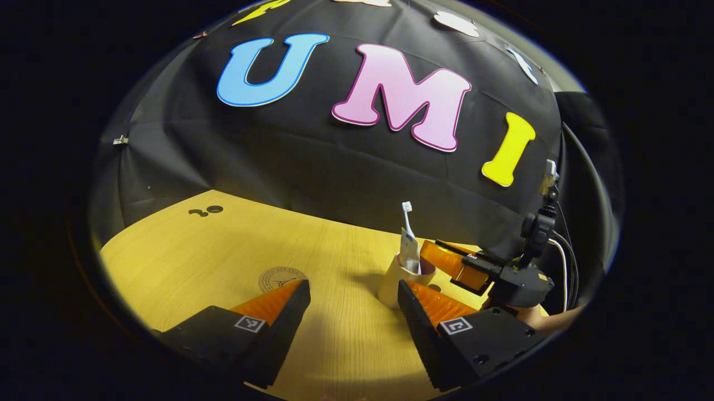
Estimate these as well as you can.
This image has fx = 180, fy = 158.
Operator: depth from camera for the cup at (x=394, y=279)
Give it in meters. A rough figure will do. Answer in JSON.
Robot: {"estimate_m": 0.26}
Operator: depth from camera for the surface at (x=443, y=153)
Give it in meters. A rough figure will do. Answer in JSON.
Robot: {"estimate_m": 0.45}
Operator: depth from camera for the toothpaste at (x=409, y=253)
Give it in meters. A rough figure will do. Answer in JSON.
Robot: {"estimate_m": 0.24}
Operator: depth from camera for the surface at (x=445, y=144)
Give it in meters. A rough figure will do. Answer in JSON.
Robot: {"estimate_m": 0.43}
Operator: depth from camera for the surface at (x=227, y=112)
Give it in meters. A rough figure will do. Answer in JSON.
Robot: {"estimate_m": 0.35}
Operator: depth from camera for the round coaster at (x=281, y=277)
Give it in meters. A rough figure will do. Answer in JSON.
Robot: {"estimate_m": 0.28}
Operator: Depth reading at the surface at (x=262, y=324)? Give it in meters. A rough figure will do. Answer in JSON.
Robot: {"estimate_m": 0.06}
